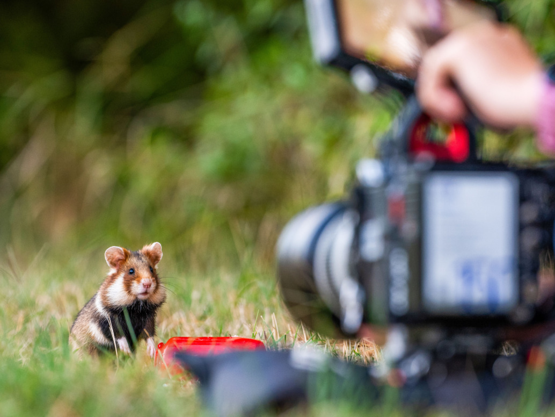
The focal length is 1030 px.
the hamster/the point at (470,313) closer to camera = point at (470,313)
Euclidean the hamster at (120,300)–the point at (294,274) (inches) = 9
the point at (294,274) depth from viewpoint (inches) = 50
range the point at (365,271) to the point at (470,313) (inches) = 5
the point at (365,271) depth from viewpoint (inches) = 46
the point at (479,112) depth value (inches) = 47
